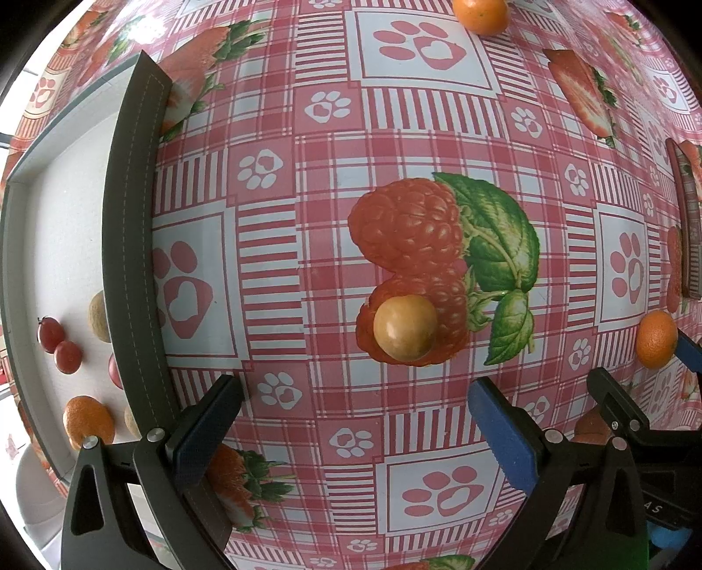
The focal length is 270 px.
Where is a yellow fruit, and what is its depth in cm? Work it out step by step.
Pixel: (406, 323)
Edge pixels: (405, 295), (405, 361)
Size in the image = 361 - 295 = 66 px
Physical size: about 2.3 cm
Depth = focal length * physical size / size in the image = 270 * 2.3 / 66 = 9.4 cm
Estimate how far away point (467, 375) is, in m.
0.109
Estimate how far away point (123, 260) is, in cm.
8.1
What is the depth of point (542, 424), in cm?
11.3
